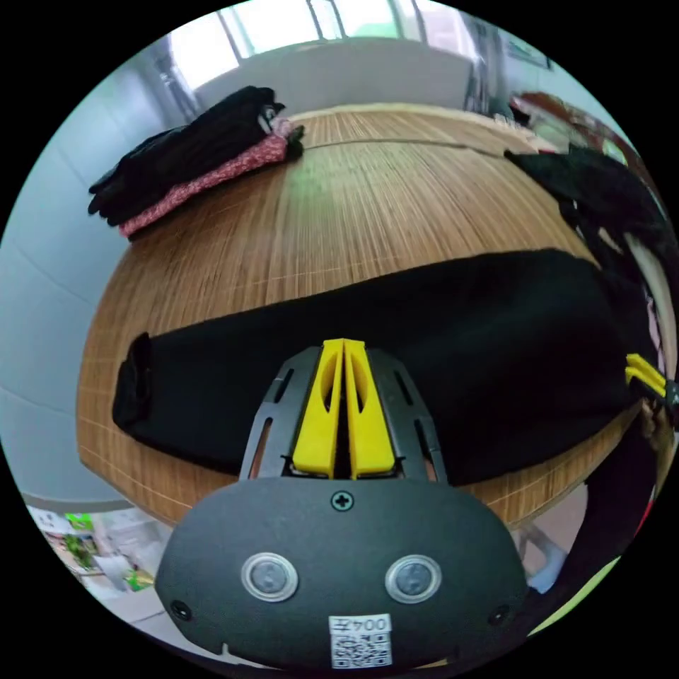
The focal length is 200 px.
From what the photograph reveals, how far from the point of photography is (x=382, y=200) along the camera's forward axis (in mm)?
241

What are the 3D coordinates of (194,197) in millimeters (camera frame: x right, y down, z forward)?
(-388, -388, 346)

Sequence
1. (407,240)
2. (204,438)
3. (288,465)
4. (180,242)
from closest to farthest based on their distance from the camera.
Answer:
(288,465) → (204,438) → (407,240) → (180,242)

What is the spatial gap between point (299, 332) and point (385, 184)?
0.280 metres

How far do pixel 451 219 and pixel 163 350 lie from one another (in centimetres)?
42.4

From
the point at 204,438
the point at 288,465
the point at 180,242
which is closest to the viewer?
the point at 288,465

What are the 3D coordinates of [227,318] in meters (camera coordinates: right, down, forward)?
(-0.134, -0.032, 0.209)

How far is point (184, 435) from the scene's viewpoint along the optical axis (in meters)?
0.161

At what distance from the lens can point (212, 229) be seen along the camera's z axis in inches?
11.18

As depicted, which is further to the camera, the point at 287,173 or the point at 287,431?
the point at 287,173

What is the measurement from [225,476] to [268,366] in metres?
0.119

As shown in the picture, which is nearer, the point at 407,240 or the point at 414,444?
the point at 414,444

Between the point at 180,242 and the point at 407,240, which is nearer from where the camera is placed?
the point at 407,240

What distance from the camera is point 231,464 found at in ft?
0.486

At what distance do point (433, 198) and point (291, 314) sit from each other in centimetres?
27.0

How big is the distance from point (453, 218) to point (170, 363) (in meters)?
0.417

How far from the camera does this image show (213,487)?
0.146 m

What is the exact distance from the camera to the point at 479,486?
11.9cm

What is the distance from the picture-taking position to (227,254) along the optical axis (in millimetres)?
250

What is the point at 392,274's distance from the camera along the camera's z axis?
19.4 centimetres

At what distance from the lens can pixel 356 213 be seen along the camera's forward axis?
0.237 metres

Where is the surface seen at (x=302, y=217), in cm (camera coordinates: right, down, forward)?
(-5.7, -18.5, 25.0)

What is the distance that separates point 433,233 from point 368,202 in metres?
0.106
